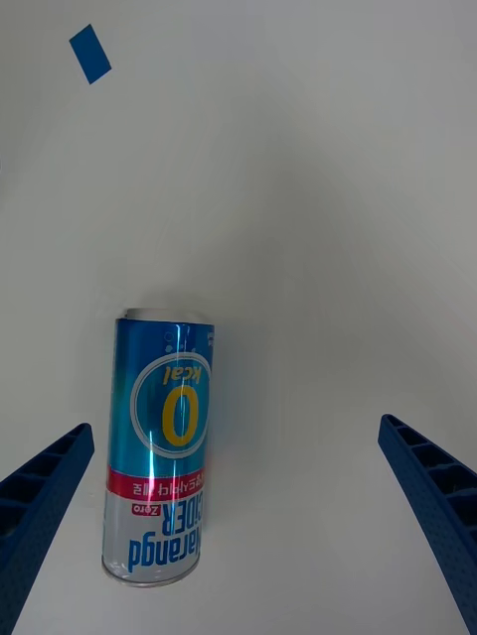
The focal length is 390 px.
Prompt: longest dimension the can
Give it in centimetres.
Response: 13.0 centimetres.

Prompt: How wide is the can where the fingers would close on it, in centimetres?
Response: 5.0 centimetres.

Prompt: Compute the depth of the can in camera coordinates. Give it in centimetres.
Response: 18.7 centimetres.

